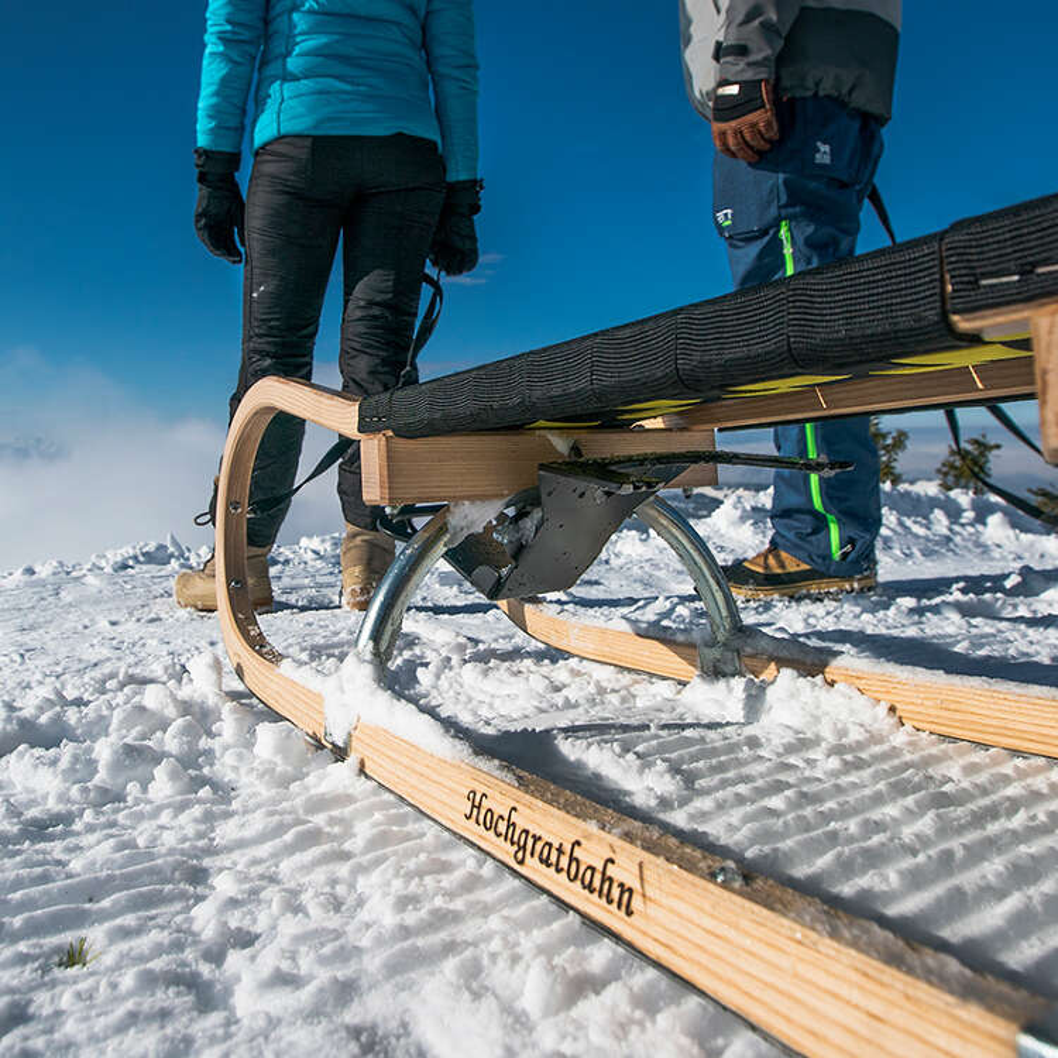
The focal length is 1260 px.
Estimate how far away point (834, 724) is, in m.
1.572
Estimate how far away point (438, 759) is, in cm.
144.2
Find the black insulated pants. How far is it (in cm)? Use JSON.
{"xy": [298, 275], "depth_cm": 230.5}
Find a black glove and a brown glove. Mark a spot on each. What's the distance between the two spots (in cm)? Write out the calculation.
Black glove: at (219, 203), depth ≈ 240.5 cm
Brown glove: at (744, 119), depth ≈ 232.7 cm
Difference in the image plane ≈ 99.4 cm
Depth difference = 240.5 - 232.7 = 7.8 cm
Distance = √(difference in the image plane² + depth difference²) = √(99.4² + 7.8²) = 99.7 cm
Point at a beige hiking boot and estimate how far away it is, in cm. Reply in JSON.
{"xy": [790, 577], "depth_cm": 252.3}
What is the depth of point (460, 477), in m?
1.602
